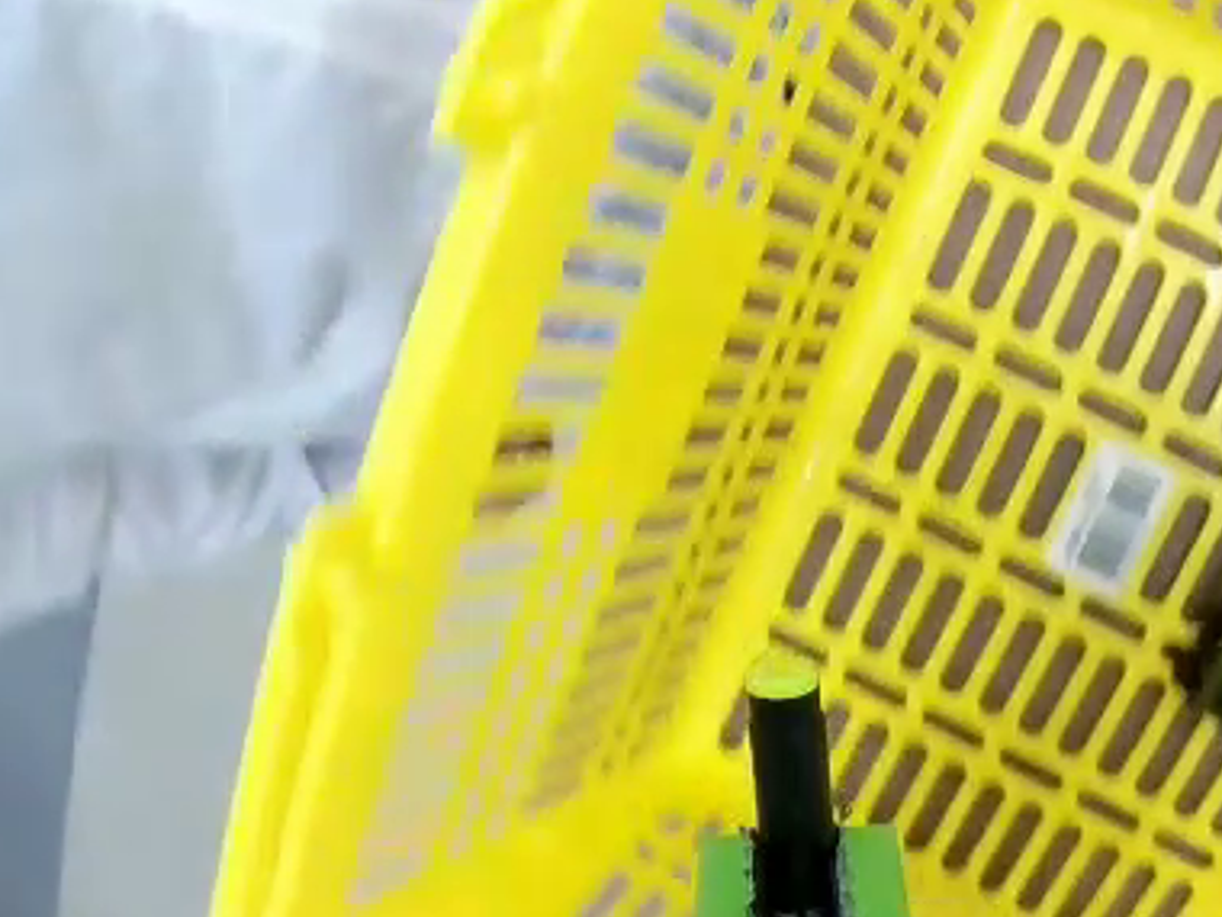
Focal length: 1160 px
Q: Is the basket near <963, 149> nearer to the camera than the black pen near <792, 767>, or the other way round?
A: The black pen.
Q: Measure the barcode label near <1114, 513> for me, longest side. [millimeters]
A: Roughly 40 mm.
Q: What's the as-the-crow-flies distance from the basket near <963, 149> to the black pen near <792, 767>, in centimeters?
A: Roughly 24.3 cm.
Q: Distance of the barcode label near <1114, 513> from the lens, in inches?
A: Roughly 12.9 in.
